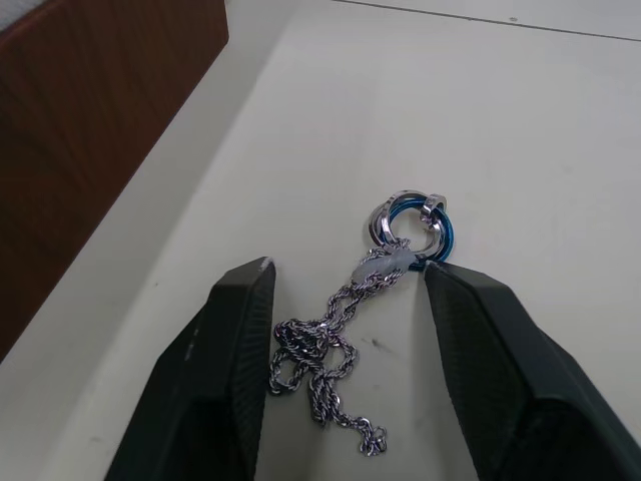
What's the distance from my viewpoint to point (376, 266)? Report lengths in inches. 4.0 inches
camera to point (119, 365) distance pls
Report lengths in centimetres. 8.7 centimetres
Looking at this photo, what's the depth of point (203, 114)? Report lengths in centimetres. 14.0 centimetres
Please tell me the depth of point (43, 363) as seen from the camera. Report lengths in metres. 0.087 metres
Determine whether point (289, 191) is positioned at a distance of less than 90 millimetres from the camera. nope
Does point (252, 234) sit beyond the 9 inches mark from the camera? nope
